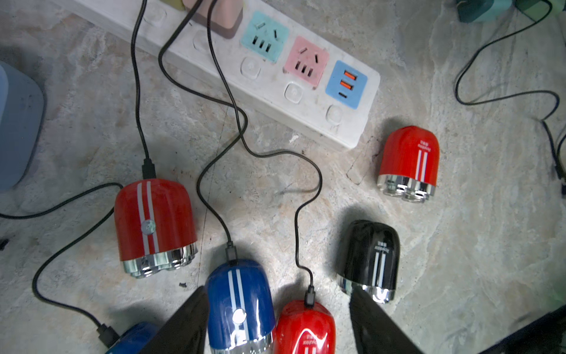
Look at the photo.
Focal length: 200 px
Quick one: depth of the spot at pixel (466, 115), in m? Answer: 0.244 meters
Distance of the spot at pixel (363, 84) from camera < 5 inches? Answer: No
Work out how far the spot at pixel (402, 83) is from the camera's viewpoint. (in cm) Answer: 23.2 centimeters
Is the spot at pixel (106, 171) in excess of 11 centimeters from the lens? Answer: Yes
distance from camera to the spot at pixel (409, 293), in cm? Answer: 22.0 centimeters
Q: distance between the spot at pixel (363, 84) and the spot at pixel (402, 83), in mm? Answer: 80 millimeters
